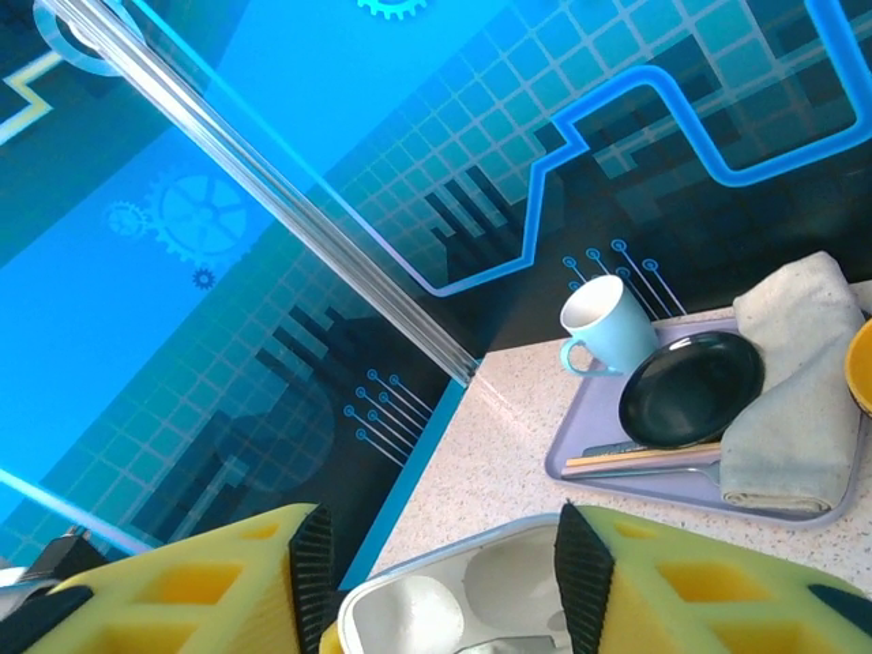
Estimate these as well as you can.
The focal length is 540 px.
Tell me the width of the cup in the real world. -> about 4.2 in
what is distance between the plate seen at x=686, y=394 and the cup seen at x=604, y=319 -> about 4.4 in
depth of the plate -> about 21.5 in
